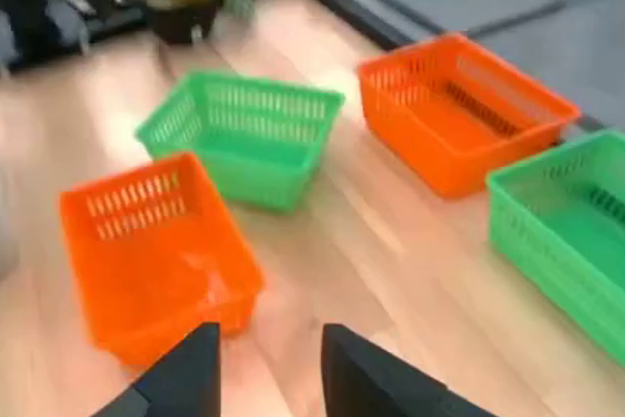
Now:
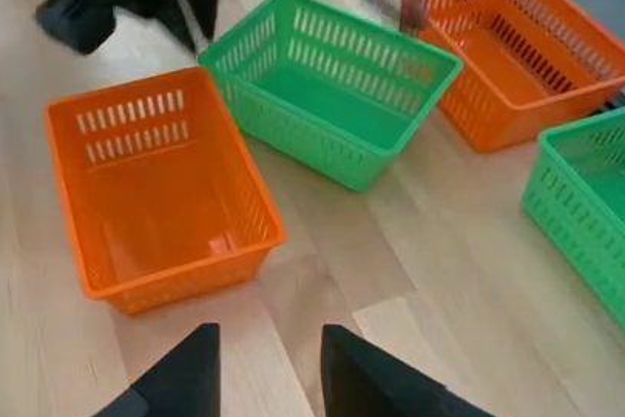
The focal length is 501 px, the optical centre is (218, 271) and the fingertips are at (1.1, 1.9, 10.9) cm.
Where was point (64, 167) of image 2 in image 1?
[75, 245]
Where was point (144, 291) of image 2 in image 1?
[146, 341]
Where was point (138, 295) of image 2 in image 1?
[141, 346]
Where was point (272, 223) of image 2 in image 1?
[255, 271]
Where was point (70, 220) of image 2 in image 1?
[80, 288]
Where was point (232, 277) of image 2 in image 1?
[225, 323]
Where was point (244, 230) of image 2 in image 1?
[234, 283]
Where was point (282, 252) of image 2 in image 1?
[269, 298]
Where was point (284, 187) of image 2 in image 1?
[265, 241]
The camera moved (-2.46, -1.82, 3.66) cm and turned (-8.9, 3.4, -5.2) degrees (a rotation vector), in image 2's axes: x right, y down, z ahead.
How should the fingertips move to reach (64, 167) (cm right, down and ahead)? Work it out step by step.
Same point in image 1: (75, 245)
Lens distortion: small, but the point shifts too little to triangulate reliably
Estimated depth ≈ 30.8 cm
Right of the camera = (x - centre x) · depth / focal length = (64 - 218) · 30.8 / 501 = -9.5 cm
Down from the camera = (y - centre y) · depth / focal length = (167 - 271) · 30.8 / 501 = -6.4 cm
Offset = (right, down, depth) - fingertips = (-9.5, -6.4, 30.8) - (1.1, 1.9, 10.9) = (-10.6, -8.3, 19.9) cm
If I closed now, would that point be between the fingertips? no
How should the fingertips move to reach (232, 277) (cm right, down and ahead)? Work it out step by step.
Same point in image 1: (225, 323)
Lens distortion: small
With the camera's turn undone = (225, 323) rotated by (8.9, -3.4, 5.2) degrees = (194, 244)
Parallax in x = 194 - 232 = -38 px
Pixels from centre = 194 - 218 = -24 px
Depth = (focal length · move right - pixels from centre · move ahead) / parallax = (501 · (-2.46) - (-24) · 3.66) / (-38) = (-1232.46 - (-87.84)) / (-38) = -1144.62 / (-38) = 30.1 cm
Right of the camera = (x - centre x) · depth / focal length = (232 - 218) · 30.1 / 501 = 0.8 cm
Down from the camera = (y - centre y) · depth / focal length = (277 - 271) · 30.1 / 501 = 0.4 cm
Offset = (right, down, depth) - fingertips = (0.8, 0.4, 30.1) - (1.1, 1.9, 10.9) = (-0.3, -1.5, 19.2) cm
If I closed now, would that point be between the fingertips? no
